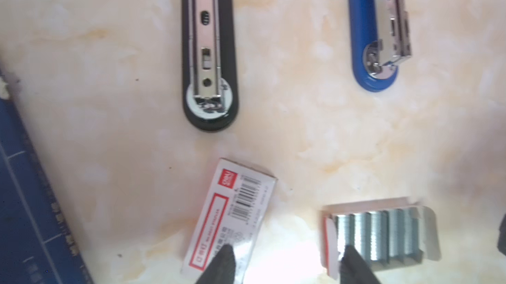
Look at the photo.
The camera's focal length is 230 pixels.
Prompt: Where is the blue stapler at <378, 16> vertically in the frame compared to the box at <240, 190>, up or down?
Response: Up.

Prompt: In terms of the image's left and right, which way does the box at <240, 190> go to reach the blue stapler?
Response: Right.

